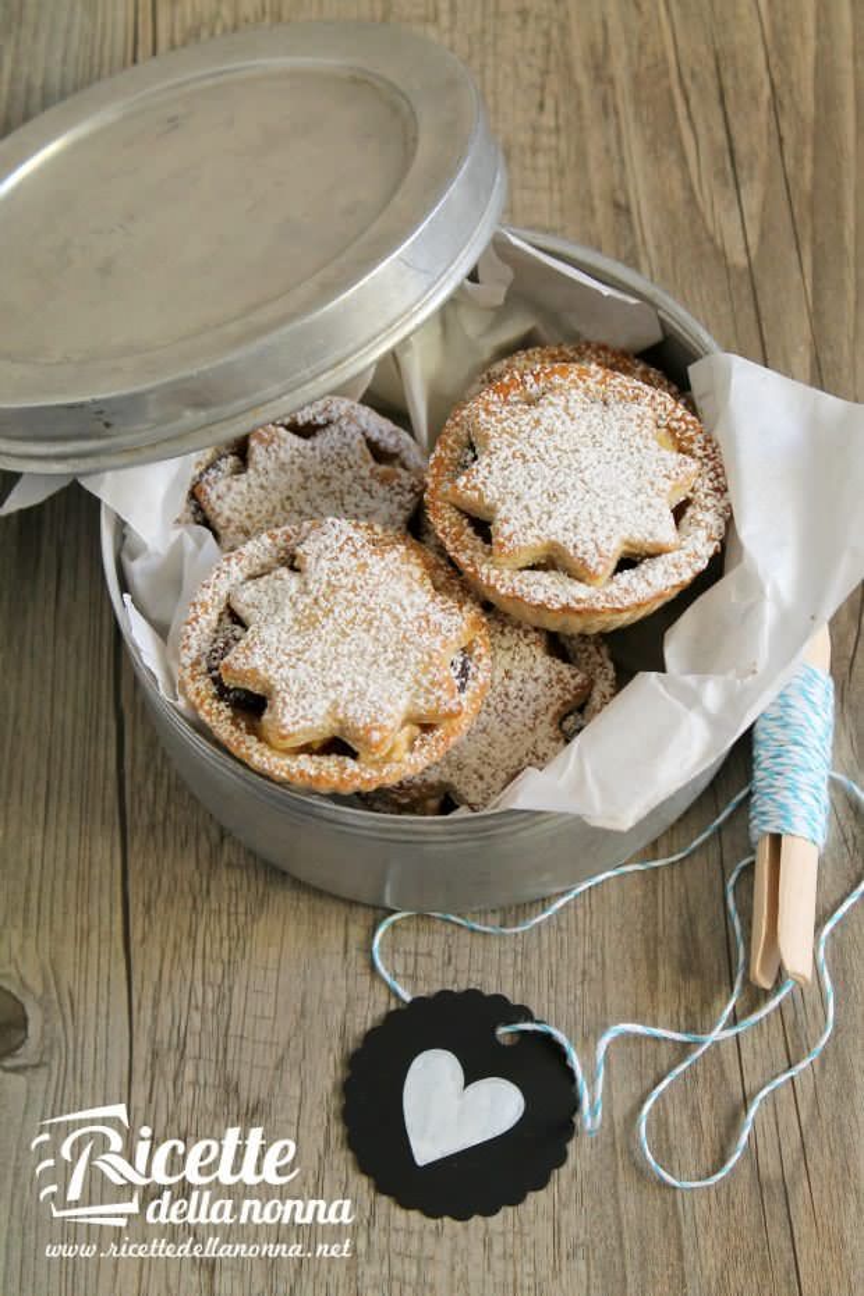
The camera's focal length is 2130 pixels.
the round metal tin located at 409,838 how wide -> 17.0 centimeters
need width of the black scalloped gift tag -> 5.8 centimeters
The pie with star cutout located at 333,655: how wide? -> 7.6 centimeters
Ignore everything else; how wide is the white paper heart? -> 3.1 centimeters
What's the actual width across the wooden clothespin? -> 1.6 centimeters
